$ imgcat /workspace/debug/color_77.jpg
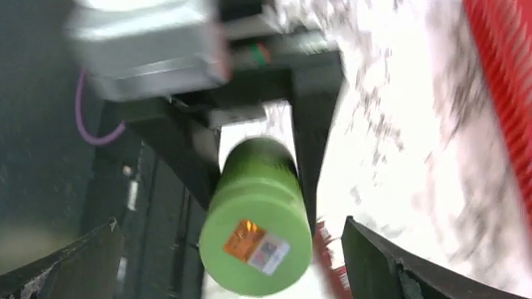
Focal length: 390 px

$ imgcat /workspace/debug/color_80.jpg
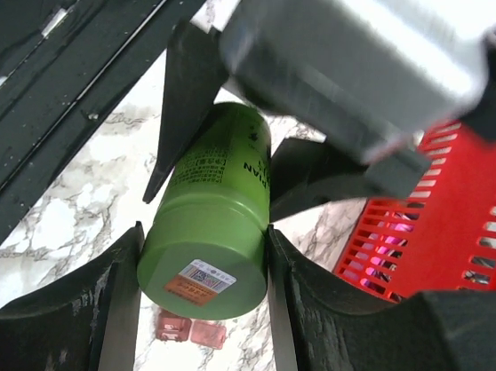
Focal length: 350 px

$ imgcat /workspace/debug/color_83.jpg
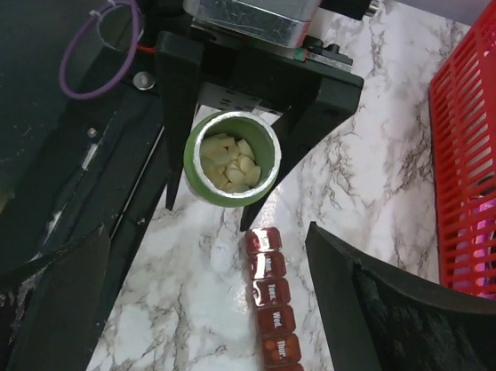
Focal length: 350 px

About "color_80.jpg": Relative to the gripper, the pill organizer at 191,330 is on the left.
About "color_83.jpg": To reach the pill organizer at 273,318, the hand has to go right.
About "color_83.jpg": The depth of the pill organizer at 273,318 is 36.2 cm.
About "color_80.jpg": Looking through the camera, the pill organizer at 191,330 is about 40.5 cm away.
